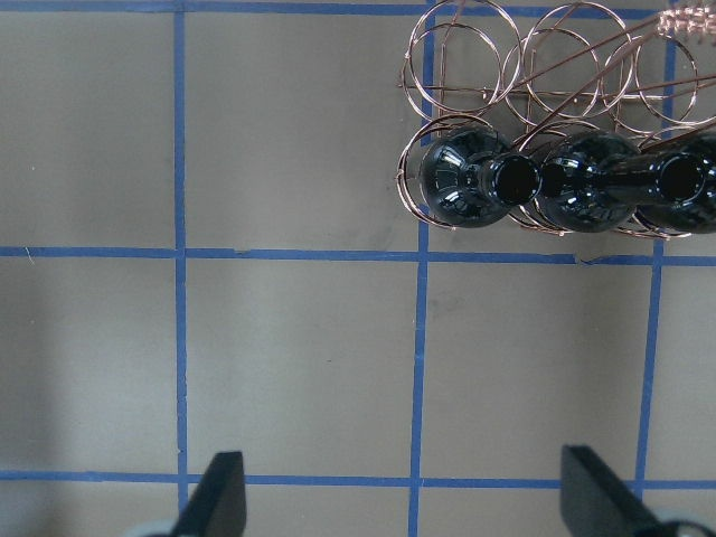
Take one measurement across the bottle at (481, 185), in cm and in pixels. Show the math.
Physical size ≈ 6.5 cm
Edges: (455, 132), (498, 218)
Size in pixels = √((498 - 455)² + (218 - 132)²) = 96 px
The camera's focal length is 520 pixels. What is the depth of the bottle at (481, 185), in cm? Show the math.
Depth = focal length × physical size / size in pixels = 520 × 6.5 / 96 = 35.2 cm
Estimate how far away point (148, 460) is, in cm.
53.8
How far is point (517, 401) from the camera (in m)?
0.531
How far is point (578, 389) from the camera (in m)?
0.530
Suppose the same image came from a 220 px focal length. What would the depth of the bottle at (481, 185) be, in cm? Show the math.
Depth = focal length × physical size / size in pixels = 220 × 6.5 / 96 = 14.9 cm
